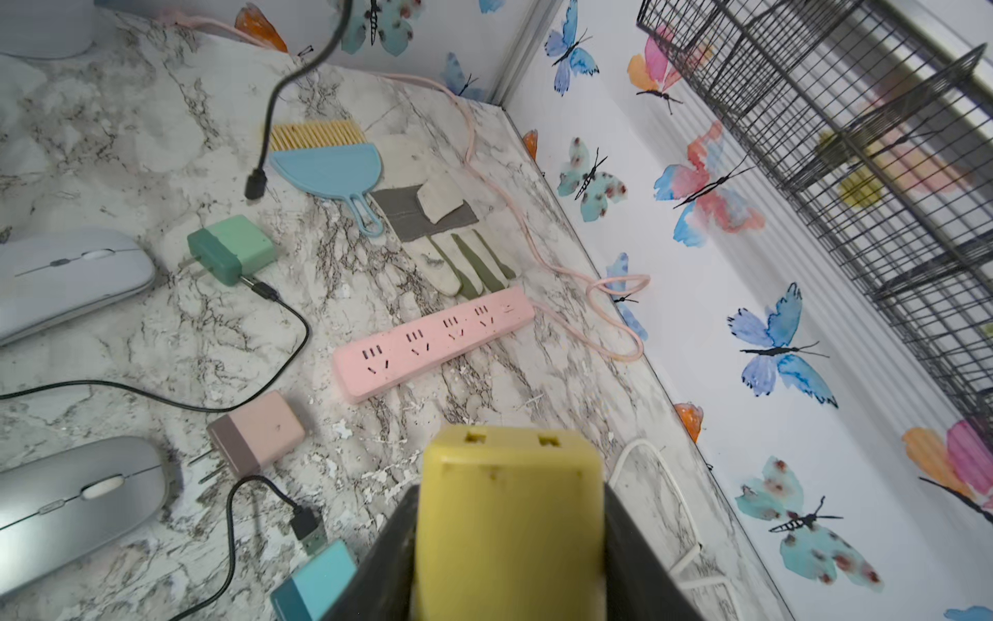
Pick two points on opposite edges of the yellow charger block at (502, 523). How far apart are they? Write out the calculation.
True size: about 4.0 cm
Edges: (417, 523), (603, 523)
Apparent size = 603 - 417 = 186 px
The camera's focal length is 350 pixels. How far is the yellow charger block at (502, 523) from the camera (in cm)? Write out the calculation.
Depth = focal length * true size / apparent size = 350 * 4.0 / 186 = 7.5 cm
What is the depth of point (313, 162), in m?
0.387
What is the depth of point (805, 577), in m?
0.447
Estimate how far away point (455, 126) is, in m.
0.580
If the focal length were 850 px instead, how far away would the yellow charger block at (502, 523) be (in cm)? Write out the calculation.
Depth = focal length * true size / apparent size = 850 * 4.0 / 186 = 18.3 cm
